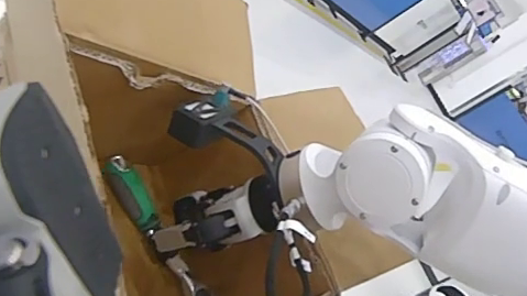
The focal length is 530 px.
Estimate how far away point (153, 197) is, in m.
0.587
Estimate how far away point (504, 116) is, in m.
7.543
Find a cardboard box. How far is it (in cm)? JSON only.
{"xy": [114, 23], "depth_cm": 42.0}
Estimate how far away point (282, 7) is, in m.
3.860
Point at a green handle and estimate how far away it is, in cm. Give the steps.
Pixel: (124, 181)
Endpoints: (111, 159), (154, 230)
Size in the image = √((154 − 111)² + (230 − 159)²) = 83 px
True size ≈ 8.7 cm
Distance from the camera = focal length × true size ÷ size in the image = 530 × 8.7 ÷ 83 = 55.6 cm
